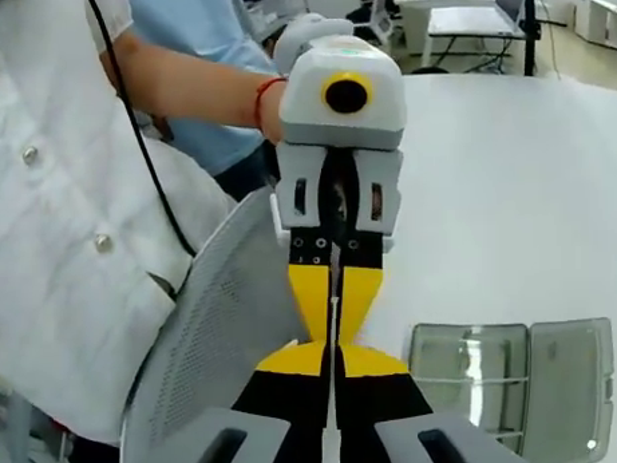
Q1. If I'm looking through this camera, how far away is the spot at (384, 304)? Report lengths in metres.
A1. 0.312m

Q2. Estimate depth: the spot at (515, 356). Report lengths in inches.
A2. 8.1in

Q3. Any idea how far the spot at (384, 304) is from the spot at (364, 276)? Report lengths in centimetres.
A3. 18.0cm

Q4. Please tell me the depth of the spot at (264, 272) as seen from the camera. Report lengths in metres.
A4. 0.289m

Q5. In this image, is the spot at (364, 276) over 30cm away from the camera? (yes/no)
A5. no

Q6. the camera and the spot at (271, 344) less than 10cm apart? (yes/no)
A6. no

